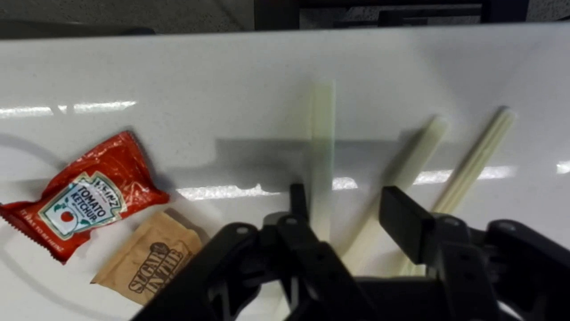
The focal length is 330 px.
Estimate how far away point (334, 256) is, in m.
0.10
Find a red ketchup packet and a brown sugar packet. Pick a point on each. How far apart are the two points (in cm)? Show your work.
Red ketchup packet: at (88, 196), depth ≈ 15.2 cm
Brown sugar packet: at (153, 259), depth ≈ 16.7 cm
Difference in the image plane ≈ 4.1 cm
Depth difference = 16.7 - 15.2 = 1.5 cm
Straight-line distance = √(difference in the image plane² + depth difference²) = √(4.1² + 1.5²) = 4.4 cm
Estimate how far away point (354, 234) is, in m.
0.18
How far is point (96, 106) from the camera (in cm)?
14.4
